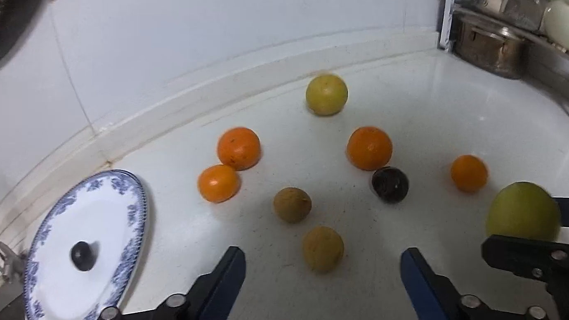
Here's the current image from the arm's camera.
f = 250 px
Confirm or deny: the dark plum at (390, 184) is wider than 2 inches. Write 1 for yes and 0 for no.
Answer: 0
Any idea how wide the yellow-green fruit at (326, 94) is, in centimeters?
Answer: 4.9 centimeters
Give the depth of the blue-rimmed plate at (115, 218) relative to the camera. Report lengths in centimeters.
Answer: 18.7 centimeters
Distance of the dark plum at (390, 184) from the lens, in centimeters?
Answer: 18.7 centimeters
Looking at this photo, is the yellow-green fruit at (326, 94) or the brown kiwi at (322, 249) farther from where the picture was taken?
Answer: the yellow-green fruit
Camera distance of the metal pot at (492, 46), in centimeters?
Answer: 39.2 centimeters
